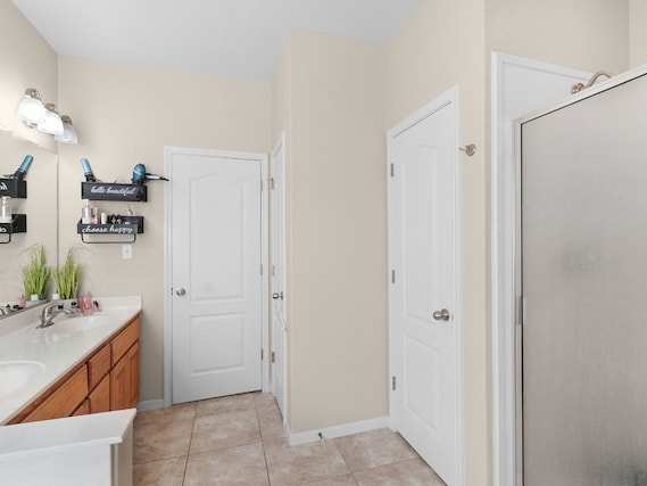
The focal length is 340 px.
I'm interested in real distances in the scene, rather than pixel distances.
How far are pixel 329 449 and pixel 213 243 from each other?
179 cm

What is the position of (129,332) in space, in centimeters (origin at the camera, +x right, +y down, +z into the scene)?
(-136, 63, 236)

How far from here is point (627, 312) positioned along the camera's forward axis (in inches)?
40.7

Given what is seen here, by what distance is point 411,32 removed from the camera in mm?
2081

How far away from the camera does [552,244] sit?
1.29m

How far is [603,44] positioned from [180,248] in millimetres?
3027

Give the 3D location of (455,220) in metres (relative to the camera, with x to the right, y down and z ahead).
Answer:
(0.67, -0.11, 1.69)

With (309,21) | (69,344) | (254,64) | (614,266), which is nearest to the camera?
(614,266)

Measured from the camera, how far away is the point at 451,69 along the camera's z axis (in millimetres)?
1697

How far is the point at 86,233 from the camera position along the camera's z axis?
2.53 metres

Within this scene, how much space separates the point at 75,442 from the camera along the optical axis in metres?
0.68

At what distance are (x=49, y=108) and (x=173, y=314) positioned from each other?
5.51 feet

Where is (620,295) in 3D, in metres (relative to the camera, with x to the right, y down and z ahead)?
(0.94, 0.17, 1.05)

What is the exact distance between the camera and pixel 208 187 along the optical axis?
2.86 m

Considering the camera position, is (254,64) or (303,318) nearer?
(303,318)

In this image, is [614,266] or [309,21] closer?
[614,266]

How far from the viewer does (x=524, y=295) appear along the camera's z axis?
143 centimetres

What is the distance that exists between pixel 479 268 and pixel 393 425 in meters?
1.43

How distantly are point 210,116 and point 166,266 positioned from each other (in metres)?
1.31

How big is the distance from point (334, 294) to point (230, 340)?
3.90ft

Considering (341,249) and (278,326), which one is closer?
(341,249)

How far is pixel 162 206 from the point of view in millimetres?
2739

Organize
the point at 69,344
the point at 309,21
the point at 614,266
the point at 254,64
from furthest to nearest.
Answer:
1. the point at 254,64
2. the point at 309,21
3. the point at 69,344
4. the point at 614,266
